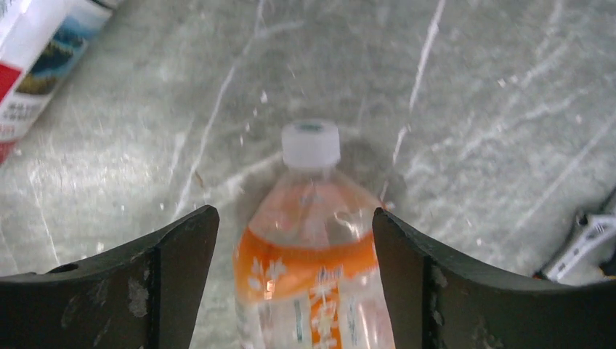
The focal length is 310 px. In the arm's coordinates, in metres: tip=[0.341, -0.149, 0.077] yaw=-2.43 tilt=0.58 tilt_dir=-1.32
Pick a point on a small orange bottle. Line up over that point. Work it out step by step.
Small orange bottle: pixel (311, 305)
Spot straight below the gripper: (270, 167)
Offset right in the picture ~ 0.011 m
Offset up in the picture ~ -0.064 m
Picture right, in the arm's axes = (cos(yaw), sin(yaw)) = (cos(-2.43), sin(-2.43)) = (-0.757, -0.653)
Picture up, in the arm's axes = (-sin(yaw), cos(yaw)) = (0.653, -0.757)
Move = offset right * picture right + offset up * picture up = 0.011 * (-0.757, -0.653) + (-0.064) * (0.653, -0.757) = (-0.050, 0.041) m
Goal = tip + move = (0.341, -0.149) + (-0.050, 0.041) = (0.291, -0.108) m
Length of the move = sqrt((-0.050)**2 + 0.041**2) = 0.065 m
Lined up already (within 0.02 m)? 0.065 >= 0.02, so no
